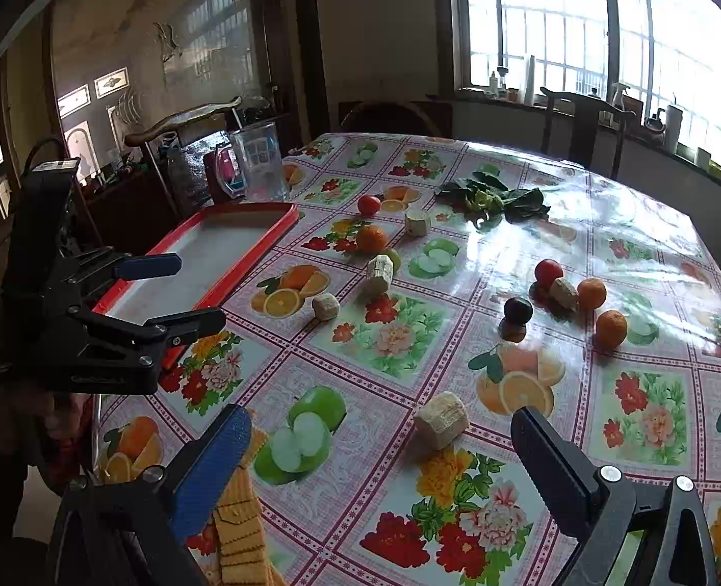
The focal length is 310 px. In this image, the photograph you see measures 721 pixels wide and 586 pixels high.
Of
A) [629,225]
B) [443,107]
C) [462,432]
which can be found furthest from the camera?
[443,107]

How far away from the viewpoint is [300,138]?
5.686ft

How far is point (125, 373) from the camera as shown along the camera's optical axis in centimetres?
11.8

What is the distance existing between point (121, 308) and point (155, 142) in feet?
4.307

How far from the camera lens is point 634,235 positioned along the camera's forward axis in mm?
337

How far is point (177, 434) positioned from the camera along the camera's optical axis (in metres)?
0.211

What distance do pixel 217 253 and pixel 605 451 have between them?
0.509m

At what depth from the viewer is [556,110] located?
3.643ft

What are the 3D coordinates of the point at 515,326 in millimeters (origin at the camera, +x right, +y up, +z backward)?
(144, -29, -267)

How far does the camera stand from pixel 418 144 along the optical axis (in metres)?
0.587

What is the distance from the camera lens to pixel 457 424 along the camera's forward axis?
18.5 cm

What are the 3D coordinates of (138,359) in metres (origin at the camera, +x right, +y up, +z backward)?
(-0.108, -0.030, -0.122)

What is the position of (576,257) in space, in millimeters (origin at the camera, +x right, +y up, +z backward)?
(277, 51, -335)

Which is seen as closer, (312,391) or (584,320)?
(312,391)

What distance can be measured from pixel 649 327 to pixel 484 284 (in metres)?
0.196

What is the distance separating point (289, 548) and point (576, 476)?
6.87 inches

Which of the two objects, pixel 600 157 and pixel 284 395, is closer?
pixel 284 395

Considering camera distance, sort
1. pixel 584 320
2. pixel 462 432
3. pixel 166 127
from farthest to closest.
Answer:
pixel 166 127 > pixel 584 320 > pixel 462 432

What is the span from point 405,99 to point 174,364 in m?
1.884

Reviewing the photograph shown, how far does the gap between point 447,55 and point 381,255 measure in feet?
5.556

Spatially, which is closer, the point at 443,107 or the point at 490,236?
the point at 490,236

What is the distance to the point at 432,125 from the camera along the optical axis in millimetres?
1618

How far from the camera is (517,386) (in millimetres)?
218
